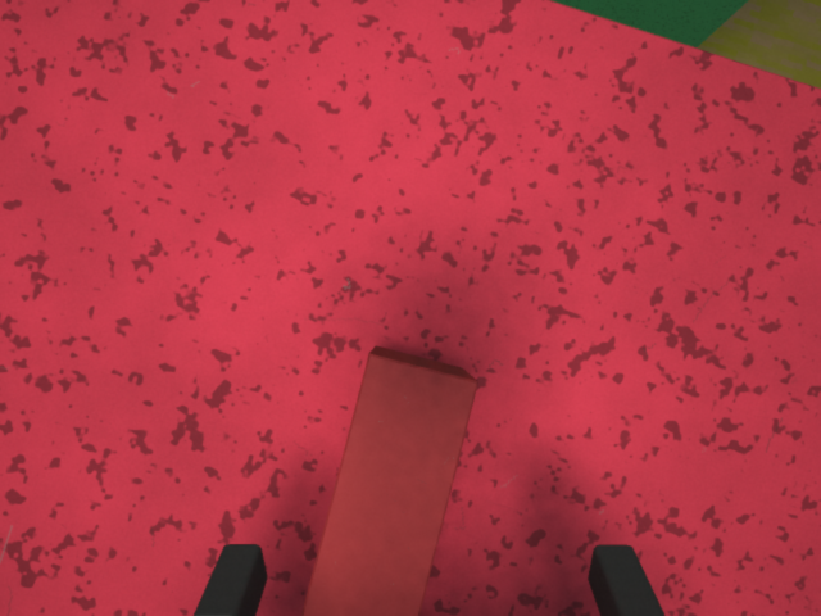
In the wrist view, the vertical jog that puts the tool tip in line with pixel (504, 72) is 0.103 m up.
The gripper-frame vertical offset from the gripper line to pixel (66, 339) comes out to 0.012 m up.
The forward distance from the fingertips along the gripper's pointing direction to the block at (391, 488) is 0.032 m.
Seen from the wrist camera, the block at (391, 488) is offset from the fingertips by 0.009 m left.
